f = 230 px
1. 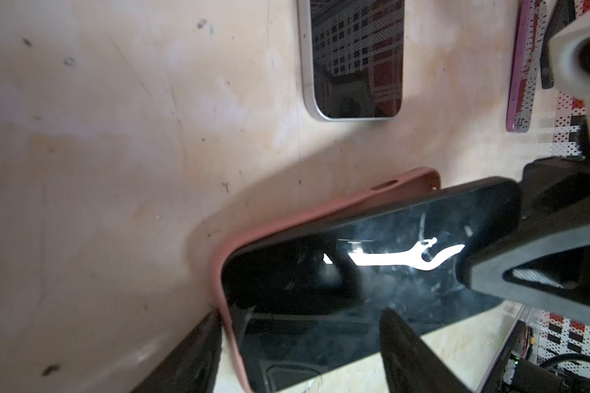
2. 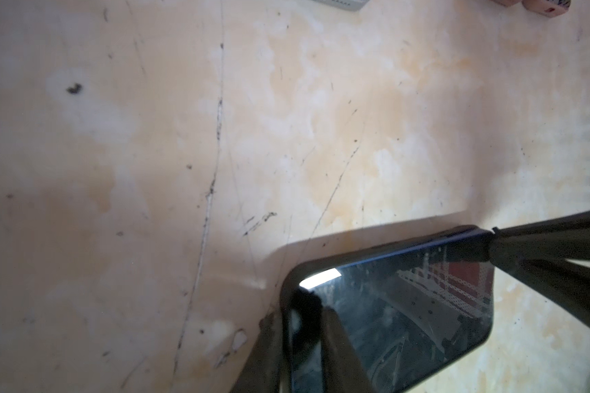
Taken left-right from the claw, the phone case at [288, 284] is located 0.4 centimeters left.
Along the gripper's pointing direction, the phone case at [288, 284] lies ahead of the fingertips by 0.8 centimeters.
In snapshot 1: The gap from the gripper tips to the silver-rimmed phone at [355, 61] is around 11.9 centimeters.
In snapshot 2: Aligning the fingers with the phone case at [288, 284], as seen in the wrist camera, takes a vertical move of 1.3 centimeters up.
